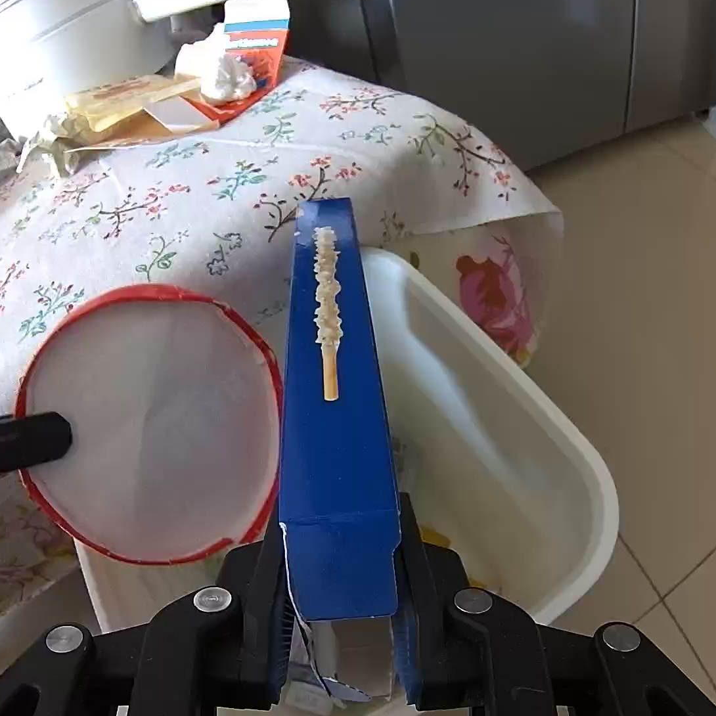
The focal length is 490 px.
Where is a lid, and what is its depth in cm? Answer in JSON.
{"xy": [157, 418], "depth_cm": 18.0}
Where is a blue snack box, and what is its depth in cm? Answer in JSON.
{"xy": [335, 445], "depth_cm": 8.2}
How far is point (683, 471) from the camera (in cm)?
41.3
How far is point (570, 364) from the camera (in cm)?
50.3
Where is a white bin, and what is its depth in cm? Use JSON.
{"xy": [573, 445], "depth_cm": 19.0}
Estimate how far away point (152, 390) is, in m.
0.178
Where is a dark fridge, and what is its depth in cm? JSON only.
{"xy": [506, 32], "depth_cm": 44.7}
